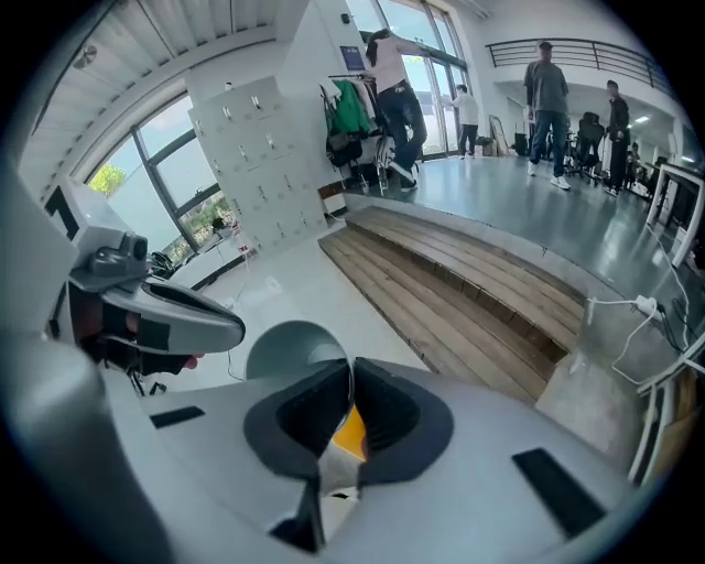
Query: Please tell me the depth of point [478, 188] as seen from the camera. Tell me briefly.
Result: The distance between the lens and point [478, 188] is 116.2 centimetres.
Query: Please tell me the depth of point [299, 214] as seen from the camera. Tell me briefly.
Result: The distance between the lens and point [299, 214] is 180.0 centimetres.
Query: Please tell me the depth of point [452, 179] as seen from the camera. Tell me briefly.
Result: The distance between the lens and point [452, 179] is 154.0 centimetres.
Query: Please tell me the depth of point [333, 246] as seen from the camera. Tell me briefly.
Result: The distance between the lens and point [333, 246] is 142.3 centimetres.
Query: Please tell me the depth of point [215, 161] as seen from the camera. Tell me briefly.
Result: The distance between the lens and point [215, 161] is 112.3 centimetres.
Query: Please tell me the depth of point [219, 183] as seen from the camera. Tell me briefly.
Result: The distance between the lens and point [219, 183] is 125.0 centimetres.
